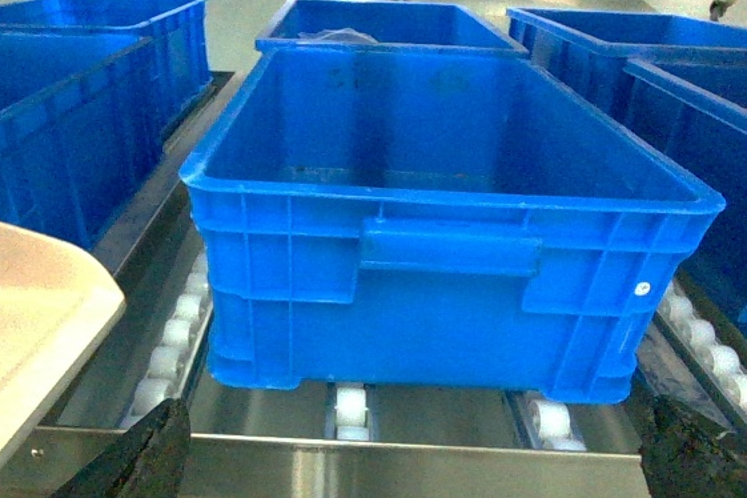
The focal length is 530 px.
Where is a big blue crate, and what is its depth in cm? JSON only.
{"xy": [441, 212], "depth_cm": 30.7}
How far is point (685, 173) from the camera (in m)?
0.36
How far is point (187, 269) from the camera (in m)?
0.56
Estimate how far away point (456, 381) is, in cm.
39.8
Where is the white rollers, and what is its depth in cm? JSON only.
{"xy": [348, 409], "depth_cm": 39.7}
